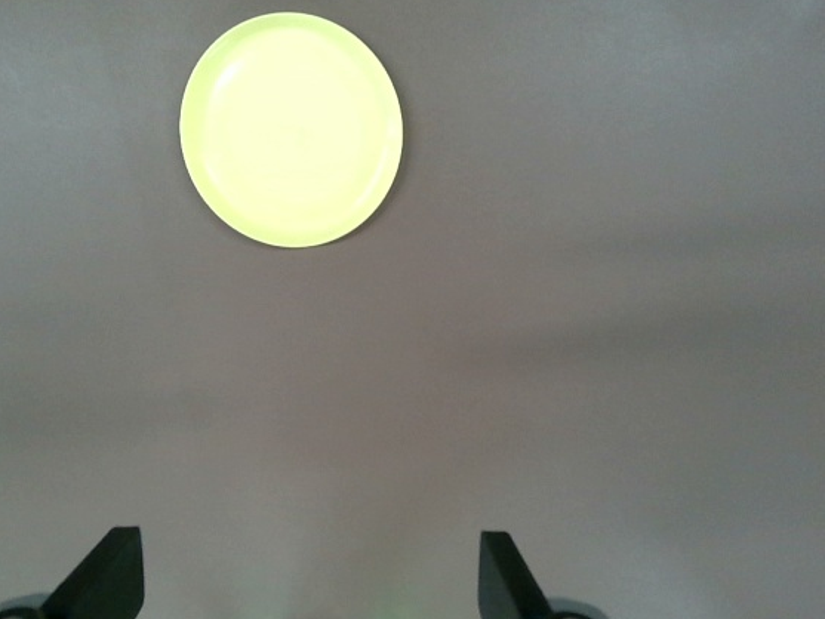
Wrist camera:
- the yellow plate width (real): 185mm
